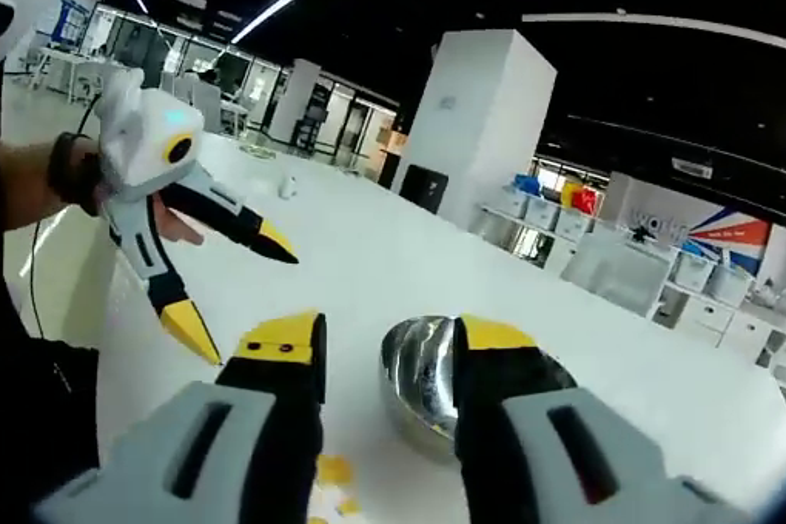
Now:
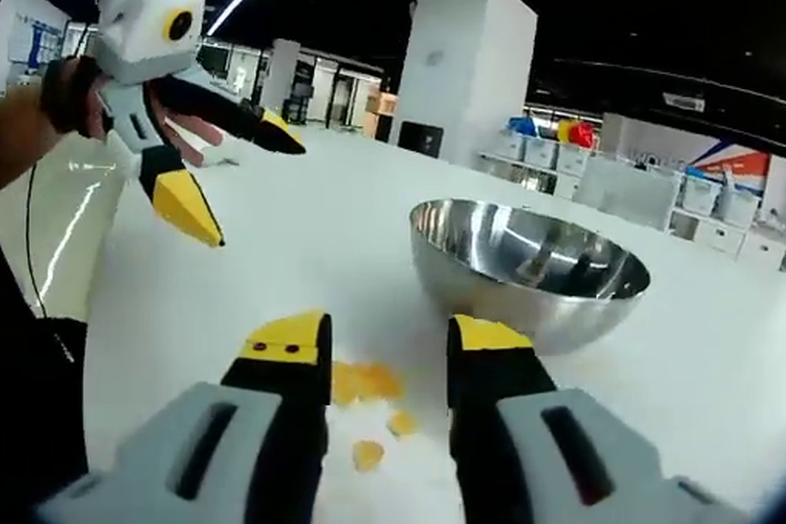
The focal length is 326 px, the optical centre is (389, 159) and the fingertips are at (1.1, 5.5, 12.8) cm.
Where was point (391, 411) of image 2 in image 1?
[341, 497]
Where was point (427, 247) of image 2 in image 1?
[392, 374]
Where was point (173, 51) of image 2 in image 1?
[174, 168]
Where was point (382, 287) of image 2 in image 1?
[357, 387]
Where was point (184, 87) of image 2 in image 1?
[186, 192]
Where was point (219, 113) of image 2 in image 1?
[218, 218]
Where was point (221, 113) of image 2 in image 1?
[220, 218]
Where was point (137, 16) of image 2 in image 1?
[138, 141]
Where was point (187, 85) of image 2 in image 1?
[189, 191]
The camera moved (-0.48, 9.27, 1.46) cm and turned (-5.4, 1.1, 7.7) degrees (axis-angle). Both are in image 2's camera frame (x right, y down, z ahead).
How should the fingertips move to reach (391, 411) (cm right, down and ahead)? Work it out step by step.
Same point in image 1: (341, 497)
Lens distortion: too large to triangulate
Estimated depth ~ 14.5 cm
Right of the camera ~ 0.1 cm
Down from the camera ~ 14.4 cm
From the fingertips = (right, down, depth) - fingertips = (0.1, 14.4, 14.5) - (1.1, 5.5, 12.8) = (-1.0, 8.9, 1.7) cm
Between the fingers? no
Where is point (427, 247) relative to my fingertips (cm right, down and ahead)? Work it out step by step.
Same point in image 1: (392, 374)
Lens distortion: too large to triangulate
Estimated depth ~ 18.9 cm
Right of the camera = (x - centre x) * depth / focal length = (427 - 389) * 18.9 / 326 = 2.2 cm
Down from the camera = (y - centre y) * depth / focal length = (247 - 159) * 18.9 / 326 = 5.1 cm
From the fingertips = (right, down, depth) - fingertips = (2.2, 5.1, 18.9) - (1.1, 5.5, 12.8) = (1.1, -0.4, 6.1) cm
Between the fingers? no
